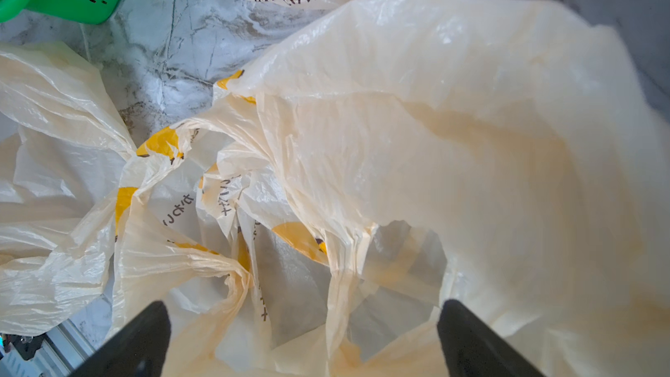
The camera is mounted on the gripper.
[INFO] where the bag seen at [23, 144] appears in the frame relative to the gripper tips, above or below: above
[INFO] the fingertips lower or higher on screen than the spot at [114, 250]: lower
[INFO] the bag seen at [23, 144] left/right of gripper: left
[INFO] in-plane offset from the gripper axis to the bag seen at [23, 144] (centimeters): left 31.0, down 3.5
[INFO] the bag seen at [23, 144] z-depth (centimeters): 30.2
